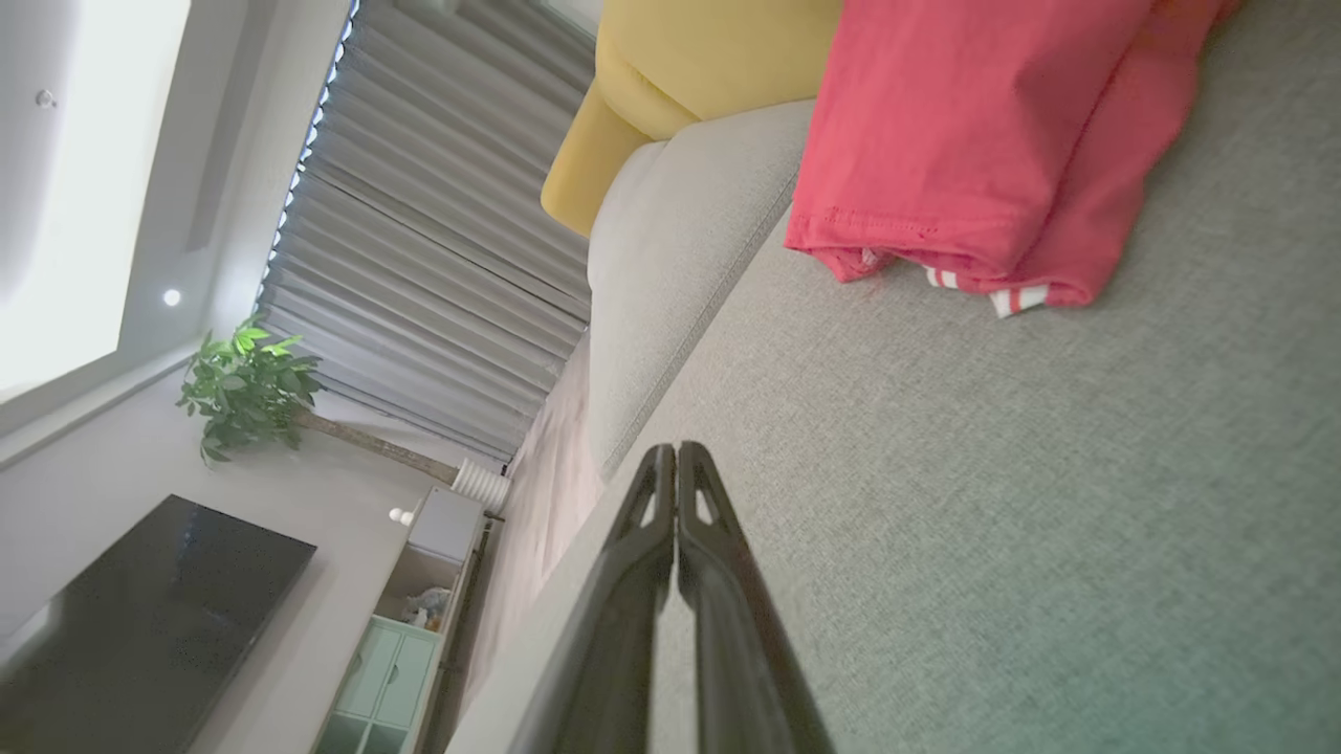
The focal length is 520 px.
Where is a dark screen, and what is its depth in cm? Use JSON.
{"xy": [135, 618], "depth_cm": 190.2}
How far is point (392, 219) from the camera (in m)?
3.271
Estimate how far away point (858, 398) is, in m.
0.207
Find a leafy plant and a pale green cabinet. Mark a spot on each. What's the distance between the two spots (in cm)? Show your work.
Leafy plant: at (245, 382), depth ≈ 277.9 cm
Pale green cabinet: at (409, 640), depth ≈ 220.6 cm
Gap across the image ≈ 167.2 cm
Depth gap = 277.9 - 220.6 = 57.3 cm
Total distance = √(gap across the image² + depth gap²) = √(167.2² + 57.3²) = 176.7 cm
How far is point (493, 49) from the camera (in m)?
2.933
